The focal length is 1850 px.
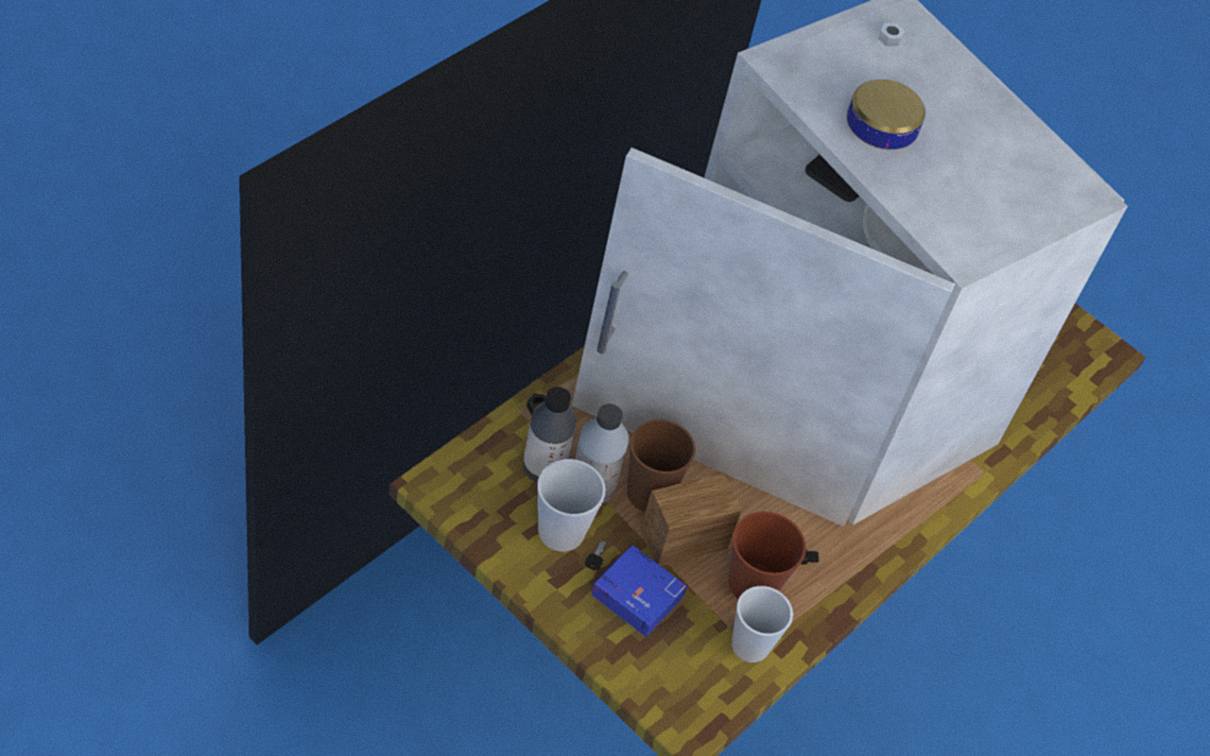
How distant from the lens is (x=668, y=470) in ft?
7.62

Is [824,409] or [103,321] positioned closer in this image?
[824,409]

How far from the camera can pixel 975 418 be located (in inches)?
91.40

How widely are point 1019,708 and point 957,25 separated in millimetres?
1699

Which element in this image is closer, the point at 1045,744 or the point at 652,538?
the point at 652,538

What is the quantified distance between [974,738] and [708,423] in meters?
1.04

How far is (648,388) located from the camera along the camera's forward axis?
2302 mm

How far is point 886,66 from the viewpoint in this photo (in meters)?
2.17

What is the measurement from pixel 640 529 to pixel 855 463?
27.8cm

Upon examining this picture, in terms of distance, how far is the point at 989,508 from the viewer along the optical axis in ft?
10.96

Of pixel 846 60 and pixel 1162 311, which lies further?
pixel 1162 311

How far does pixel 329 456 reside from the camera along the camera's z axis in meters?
2.72

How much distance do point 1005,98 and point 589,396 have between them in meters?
0.63

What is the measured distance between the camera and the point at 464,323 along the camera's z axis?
2760 millimetres

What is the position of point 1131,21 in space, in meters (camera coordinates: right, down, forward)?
(1.205, -0.817, 4.229)

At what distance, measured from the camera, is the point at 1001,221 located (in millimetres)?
2043

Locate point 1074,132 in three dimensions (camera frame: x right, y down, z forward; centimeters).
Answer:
(101.0, -52.8, 397.5)
